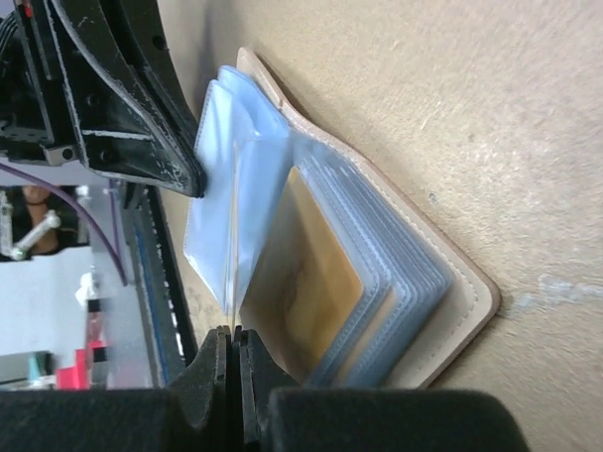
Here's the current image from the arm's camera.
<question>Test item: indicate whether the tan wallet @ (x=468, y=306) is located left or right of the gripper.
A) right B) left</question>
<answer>A</answer>
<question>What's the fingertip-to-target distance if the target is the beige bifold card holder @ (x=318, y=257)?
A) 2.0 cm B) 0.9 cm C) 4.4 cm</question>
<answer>C</answer>
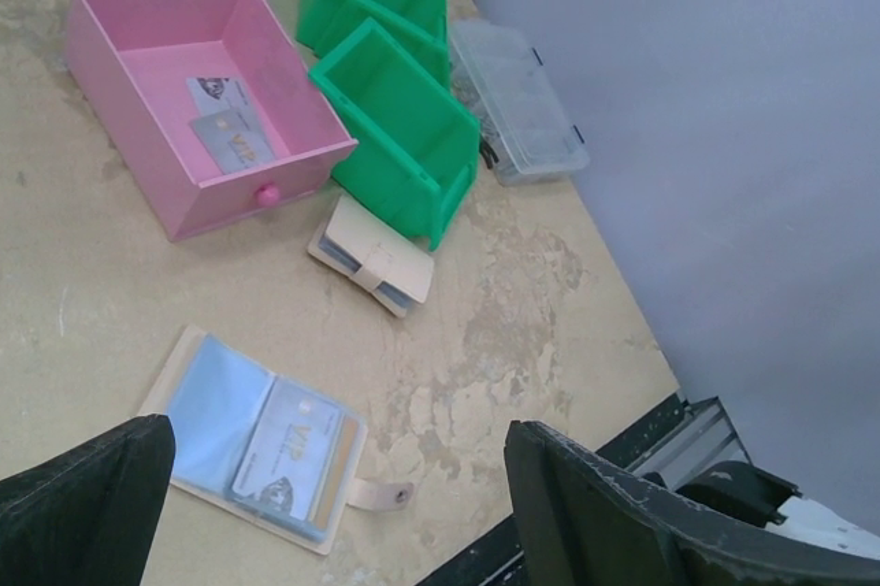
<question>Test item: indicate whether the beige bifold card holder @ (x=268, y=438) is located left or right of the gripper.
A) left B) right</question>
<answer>A</answer>
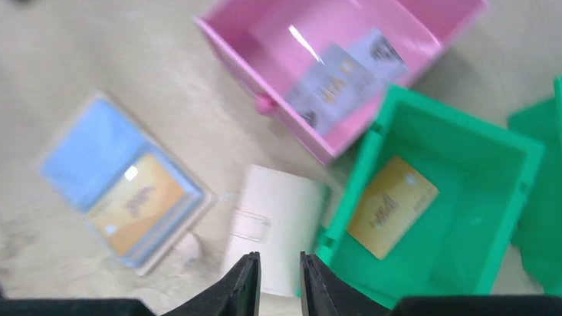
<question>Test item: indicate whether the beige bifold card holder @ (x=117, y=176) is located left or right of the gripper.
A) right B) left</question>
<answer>B</answer>
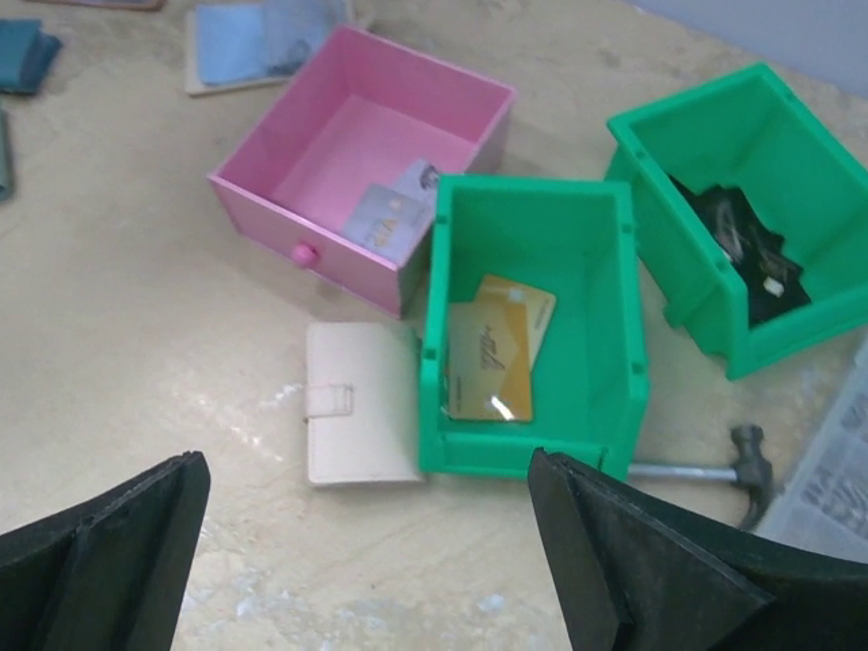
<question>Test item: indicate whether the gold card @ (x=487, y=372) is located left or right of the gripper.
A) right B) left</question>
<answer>A</answer>
